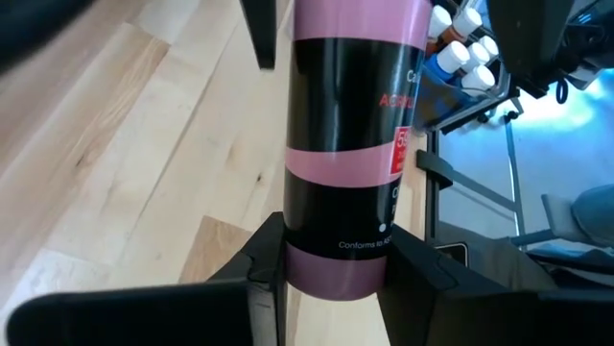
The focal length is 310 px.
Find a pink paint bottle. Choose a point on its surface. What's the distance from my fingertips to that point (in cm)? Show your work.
Where the fingertips would meet: pixel (337, 230), depth ≈ 11.0 cm
Pink paint bottle: pixel (350, 144), depth ≈ 7.1 cm
Ahead = object depth − fingertip depth = 7.1 − 11.0 = -3.9 cm
Right of the fingertips ≈ -0.1 cm
Down from the fingertips ≈ -2.6 cm
Total distance = √(ahead² + right² + down²) = √((-3.9)² + (-0.1)² + (-2.6)²) = 4.7 cm
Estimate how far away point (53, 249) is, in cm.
20.2
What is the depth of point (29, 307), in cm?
3.5
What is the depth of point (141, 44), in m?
0.284
